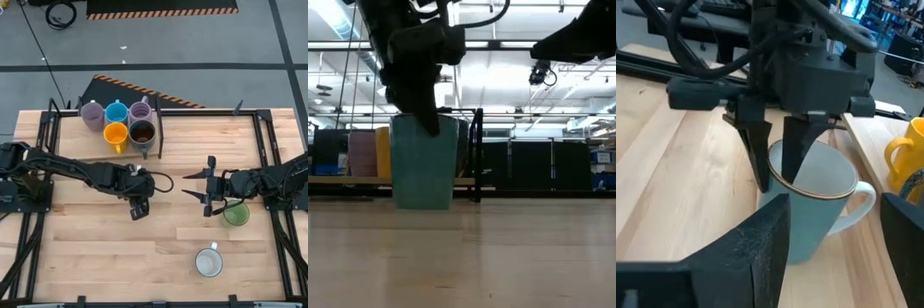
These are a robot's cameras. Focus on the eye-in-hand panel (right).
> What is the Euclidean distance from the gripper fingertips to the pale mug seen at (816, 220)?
16.0 cm
